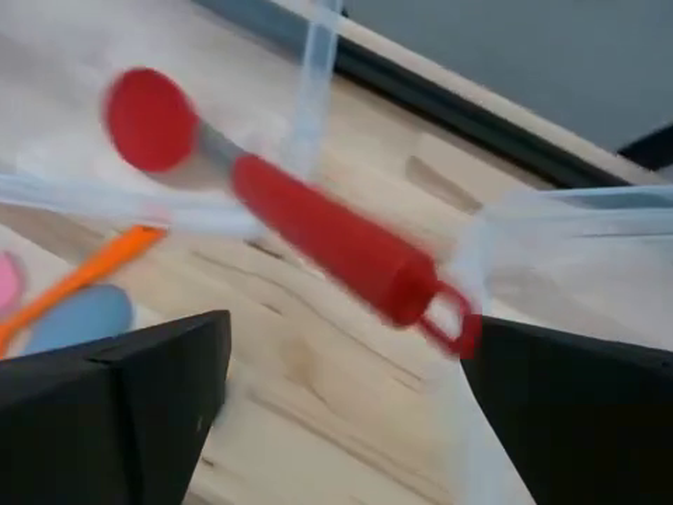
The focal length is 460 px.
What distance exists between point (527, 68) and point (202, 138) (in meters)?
0.264

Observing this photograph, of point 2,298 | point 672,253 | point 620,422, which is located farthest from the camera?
point 672,253

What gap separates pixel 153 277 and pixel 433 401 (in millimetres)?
226

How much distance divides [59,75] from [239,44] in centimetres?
14.6

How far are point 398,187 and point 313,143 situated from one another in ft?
0.242

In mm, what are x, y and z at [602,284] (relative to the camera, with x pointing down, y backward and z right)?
(24, -353, 198)

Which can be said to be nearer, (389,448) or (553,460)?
(553,460)

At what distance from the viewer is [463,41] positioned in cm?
36.8

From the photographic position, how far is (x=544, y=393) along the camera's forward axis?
0.259 ft

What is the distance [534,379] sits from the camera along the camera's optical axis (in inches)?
3.21

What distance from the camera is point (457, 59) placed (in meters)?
0.367

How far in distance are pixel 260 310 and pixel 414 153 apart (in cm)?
16.8

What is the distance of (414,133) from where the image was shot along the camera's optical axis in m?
0.358

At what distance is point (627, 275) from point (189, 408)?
14.37 inches

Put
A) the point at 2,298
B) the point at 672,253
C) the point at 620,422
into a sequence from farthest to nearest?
the point at 672,253, the point at 2,298, the point at 620,422

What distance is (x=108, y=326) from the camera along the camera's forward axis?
1.047 feet

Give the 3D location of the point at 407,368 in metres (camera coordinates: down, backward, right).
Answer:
(0.084, -0.336, 0.051)

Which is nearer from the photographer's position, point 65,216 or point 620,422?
point 620,422

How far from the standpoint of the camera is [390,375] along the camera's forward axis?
1.098 feet

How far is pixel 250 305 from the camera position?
33.4 cm

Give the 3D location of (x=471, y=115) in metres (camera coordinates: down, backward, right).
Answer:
(-0.104, -0.355, 0.103)

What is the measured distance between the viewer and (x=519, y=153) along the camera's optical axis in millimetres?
356

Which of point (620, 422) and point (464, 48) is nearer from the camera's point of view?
point (620, 422)
